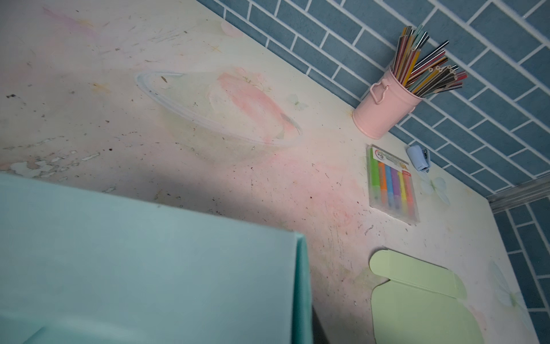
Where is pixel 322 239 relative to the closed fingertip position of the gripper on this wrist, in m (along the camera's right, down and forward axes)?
(0.063, 0.030, 0.188)

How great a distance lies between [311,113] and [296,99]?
0.044m

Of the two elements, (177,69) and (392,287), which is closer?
(392,287)

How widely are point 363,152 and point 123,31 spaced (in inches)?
19.47

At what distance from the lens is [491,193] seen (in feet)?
1.872

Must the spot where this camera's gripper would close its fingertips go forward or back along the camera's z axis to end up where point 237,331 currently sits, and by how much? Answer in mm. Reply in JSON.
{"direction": "back", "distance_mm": 20}

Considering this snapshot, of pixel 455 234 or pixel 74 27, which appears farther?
pixel 455 234

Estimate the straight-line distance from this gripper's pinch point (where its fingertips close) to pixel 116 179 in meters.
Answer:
0.227

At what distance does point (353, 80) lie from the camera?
49.6cm

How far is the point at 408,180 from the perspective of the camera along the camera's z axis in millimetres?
405

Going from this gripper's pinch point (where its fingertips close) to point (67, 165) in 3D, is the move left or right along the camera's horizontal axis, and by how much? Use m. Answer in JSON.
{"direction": "left", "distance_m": 0.226}

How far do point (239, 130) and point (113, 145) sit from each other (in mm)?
166

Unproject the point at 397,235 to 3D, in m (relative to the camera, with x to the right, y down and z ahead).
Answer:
(0.209, 0.092, 0.345)

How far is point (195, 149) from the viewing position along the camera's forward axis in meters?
0.273

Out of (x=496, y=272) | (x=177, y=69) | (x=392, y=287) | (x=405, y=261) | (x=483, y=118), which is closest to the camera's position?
(x=392, y=287)

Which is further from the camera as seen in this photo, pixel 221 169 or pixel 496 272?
pixel 496 272

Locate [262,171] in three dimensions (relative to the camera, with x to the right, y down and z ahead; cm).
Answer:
(-2.6, -1.1, 29.9)

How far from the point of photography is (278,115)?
378 mm

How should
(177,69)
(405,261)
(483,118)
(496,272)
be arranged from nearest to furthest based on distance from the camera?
(405,261), (177,69), (496,272), (483,118)

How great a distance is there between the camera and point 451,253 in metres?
0.378

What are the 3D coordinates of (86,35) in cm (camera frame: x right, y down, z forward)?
(-29.5, -20.7, 29.7)

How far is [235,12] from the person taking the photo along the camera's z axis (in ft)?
1.602

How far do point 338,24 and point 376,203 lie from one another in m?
0.372

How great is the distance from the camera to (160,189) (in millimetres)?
230

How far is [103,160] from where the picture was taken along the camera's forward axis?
223 millimetres

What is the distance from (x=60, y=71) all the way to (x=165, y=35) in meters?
0.180

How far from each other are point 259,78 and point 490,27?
435 mm
